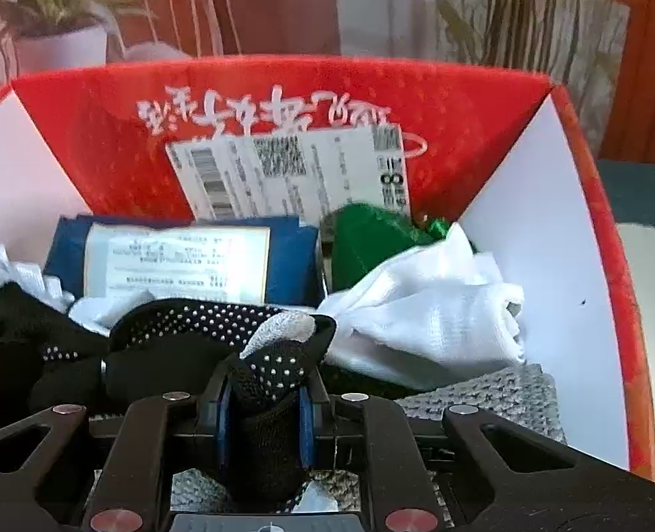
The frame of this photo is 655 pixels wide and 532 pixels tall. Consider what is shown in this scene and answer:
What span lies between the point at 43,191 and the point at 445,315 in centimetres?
25.9

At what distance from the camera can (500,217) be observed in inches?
8.83

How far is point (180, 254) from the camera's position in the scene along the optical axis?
22.0 cm

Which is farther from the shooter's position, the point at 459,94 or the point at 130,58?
the point at 130,58

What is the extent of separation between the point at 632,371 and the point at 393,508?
0.303 ft

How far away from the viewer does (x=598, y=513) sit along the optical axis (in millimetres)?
56

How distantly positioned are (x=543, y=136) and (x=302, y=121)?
119mm

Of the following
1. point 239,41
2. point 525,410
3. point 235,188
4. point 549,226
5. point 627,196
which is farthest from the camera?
point 239,41

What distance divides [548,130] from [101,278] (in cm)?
21.6

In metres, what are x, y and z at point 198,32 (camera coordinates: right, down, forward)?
(-0.137, -0.259, 0.497)

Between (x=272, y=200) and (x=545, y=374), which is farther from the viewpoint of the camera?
(x=272, y=200)

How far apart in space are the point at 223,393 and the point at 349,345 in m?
0.08

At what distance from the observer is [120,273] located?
0.710 ft

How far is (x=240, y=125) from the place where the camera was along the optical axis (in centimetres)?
25.3

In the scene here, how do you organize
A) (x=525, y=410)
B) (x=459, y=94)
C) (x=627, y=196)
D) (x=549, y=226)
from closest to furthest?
(x=525, y=410) → (x=549, y=226) → (x=459, y=94) → (x=627, y=196)

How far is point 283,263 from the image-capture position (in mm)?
224

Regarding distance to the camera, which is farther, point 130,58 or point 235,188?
point 130,58

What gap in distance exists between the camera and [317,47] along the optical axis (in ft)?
1.64

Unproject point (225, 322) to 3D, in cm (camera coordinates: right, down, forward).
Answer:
(-3.2, 1.8, 15.6)

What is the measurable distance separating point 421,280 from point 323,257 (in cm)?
9.4

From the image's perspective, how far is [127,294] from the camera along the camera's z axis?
0.21 meters

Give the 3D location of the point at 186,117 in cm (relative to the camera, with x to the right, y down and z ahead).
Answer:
(-7.4, -8.0, 25.4)

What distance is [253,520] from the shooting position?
0.191 ft
